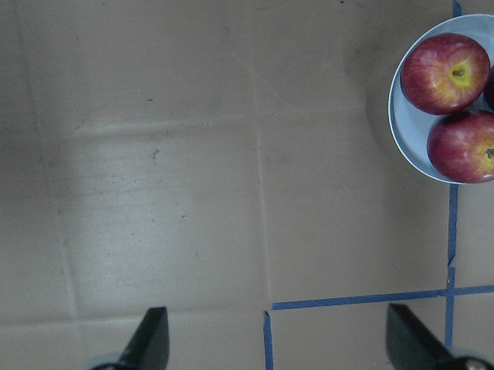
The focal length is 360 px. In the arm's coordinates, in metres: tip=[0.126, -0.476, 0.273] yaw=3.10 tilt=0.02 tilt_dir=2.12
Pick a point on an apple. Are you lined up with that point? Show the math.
Apple: at (444, 72)
Spot straight below the gripper: (257, 206)
Offset right in the image ≈ 0.176 m
Offset up in the image ≈ 0.138 m
Image right, in the arm's axes = (cos(yaw), sin(yaw)) = (cos(3.10), sin(3.10)) = (-0.999, 0.042)
Image up, in the arm's axes = (-sin(yaw), cos(yaw)) = (-0.042, -0.999)
Move = offset right × image right + offset up × image up = 0.176 × (-0.999, 0.042) + 0.138 × (-0.042, -0.999) = (-0.182, -0.130) m
Goal = tip + move = (0.126, -0.476) + (-0.182, -0.130) = (-0.056, -0.606) m
Distance to move = √((-0.182)² + (-0.130)²) = 0.224 m
Lined up (within 0.02 m)? 0.224 ≥ 0.02, so no
